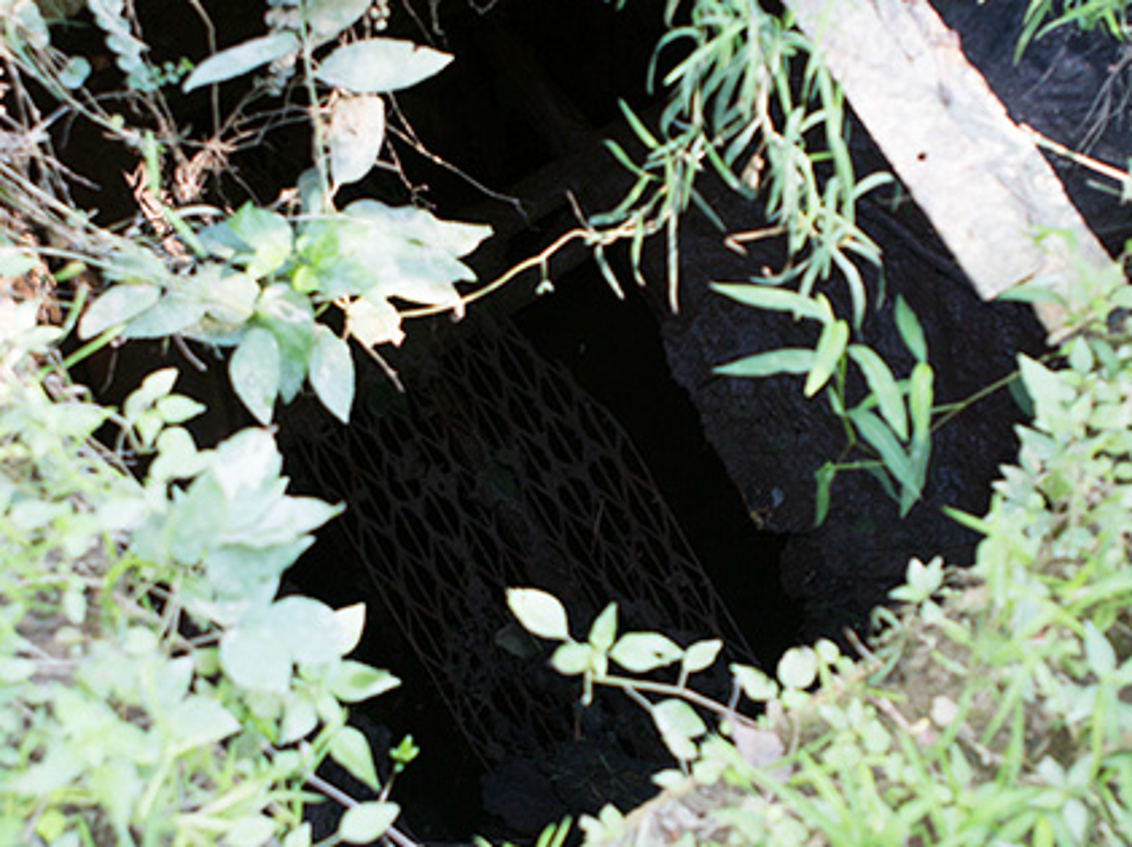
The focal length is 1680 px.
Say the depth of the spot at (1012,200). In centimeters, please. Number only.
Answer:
107.8
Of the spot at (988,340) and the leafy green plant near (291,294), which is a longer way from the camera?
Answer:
spot at (988,340)
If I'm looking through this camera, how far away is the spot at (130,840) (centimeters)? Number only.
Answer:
91.1
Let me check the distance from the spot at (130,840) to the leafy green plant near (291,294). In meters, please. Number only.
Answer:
0.365
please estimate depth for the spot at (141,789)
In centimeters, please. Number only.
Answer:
91.1
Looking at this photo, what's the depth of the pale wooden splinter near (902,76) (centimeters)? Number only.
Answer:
109.2
